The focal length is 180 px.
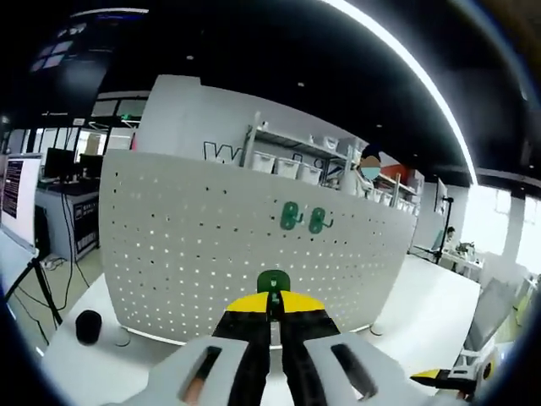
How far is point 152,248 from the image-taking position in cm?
22.8

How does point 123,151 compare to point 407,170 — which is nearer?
point 123,151

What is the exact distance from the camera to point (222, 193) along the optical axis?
0.24m

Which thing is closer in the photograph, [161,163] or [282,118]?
[161,163]

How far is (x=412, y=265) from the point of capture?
1095mm

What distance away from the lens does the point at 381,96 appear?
6.323 feet

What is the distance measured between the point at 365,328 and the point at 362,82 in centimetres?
271.9

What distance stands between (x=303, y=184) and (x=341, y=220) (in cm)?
10.1

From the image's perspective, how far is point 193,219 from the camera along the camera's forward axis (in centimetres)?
23.9

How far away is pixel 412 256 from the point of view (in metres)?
1.37

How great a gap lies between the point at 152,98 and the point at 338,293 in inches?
127.26

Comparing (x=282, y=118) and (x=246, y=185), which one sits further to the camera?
(x=282, y=118)

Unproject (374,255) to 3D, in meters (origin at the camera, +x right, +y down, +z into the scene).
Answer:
(0.233, 0.108, 0.352)

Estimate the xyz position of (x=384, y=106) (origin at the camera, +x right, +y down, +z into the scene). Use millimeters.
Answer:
(1805, -1646, 2114)

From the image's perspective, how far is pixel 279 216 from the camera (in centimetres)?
27.3

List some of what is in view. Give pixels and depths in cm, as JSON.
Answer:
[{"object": "white pegboard", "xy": [211, 245], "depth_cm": 25.2}]

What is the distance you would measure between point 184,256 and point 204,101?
2857 millimetres

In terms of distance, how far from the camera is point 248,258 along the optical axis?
0.888ft
